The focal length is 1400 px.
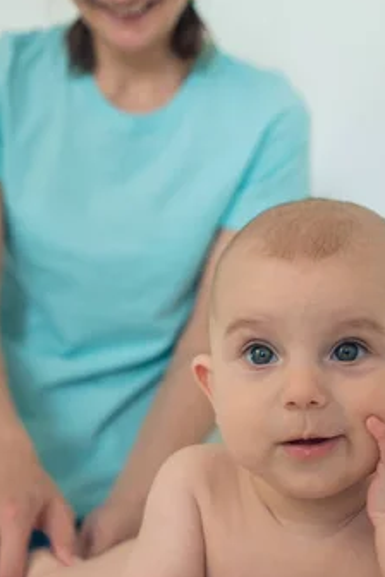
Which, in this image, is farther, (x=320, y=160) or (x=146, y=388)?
(x=320, y=160)

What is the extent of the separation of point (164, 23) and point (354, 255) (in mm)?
779

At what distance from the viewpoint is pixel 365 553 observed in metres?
1.02

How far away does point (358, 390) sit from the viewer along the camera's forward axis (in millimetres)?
932

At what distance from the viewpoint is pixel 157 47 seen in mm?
1721

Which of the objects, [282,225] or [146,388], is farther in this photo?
[146,388]

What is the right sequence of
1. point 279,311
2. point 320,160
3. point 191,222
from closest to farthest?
1. point 279,311
2. point 191,222
3. point 320,160

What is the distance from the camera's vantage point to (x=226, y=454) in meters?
1.09

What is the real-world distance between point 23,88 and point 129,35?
0.17m

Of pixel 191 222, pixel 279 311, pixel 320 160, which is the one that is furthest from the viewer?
pixel 320 160

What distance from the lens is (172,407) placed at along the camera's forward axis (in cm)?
153

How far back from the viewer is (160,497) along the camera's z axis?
1.05 metres

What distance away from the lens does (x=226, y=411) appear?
97cm

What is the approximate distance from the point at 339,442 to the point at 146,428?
0.63m

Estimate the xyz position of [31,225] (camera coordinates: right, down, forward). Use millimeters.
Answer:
(-193, -75, 1682)

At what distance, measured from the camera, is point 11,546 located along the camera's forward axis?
1400mm

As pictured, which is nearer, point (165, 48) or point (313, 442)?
point (313, 442)

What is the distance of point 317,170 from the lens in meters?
2.03

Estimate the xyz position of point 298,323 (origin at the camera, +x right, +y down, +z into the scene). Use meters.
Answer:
(0.07, 0.02, 0.94)

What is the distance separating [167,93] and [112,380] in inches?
14.3

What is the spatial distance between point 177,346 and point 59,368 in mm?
159

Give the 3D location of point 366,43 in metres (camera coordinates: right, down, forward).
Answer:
(0.25, -0.36, 2.02)

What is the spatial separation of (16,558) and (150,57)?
65 centimetres
